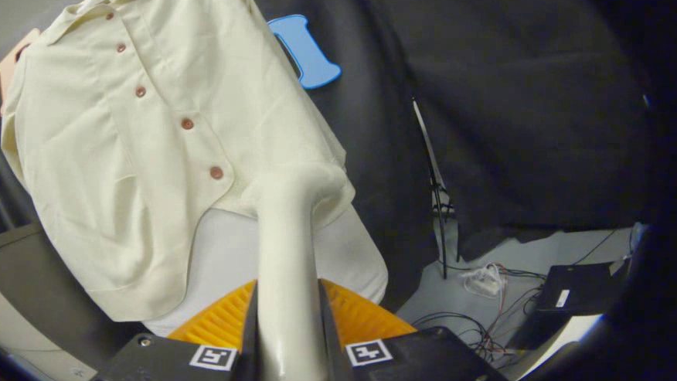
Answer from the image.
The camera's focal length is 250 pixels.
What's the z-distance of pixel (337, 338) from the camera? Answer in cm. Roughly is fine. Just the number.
8
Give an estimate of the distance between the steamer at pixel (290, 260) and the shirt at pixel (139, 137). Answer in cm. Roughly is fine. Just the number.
25
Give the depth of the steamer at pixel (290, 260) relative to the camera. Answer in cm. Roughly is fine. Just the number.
12
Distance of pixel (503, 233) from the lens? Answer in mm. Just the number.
1115
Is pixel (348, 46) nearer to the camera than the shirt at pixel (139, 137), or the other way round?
shirt at pixel (139, 137)
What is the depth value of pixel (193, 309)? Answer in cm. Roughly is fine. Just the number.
24
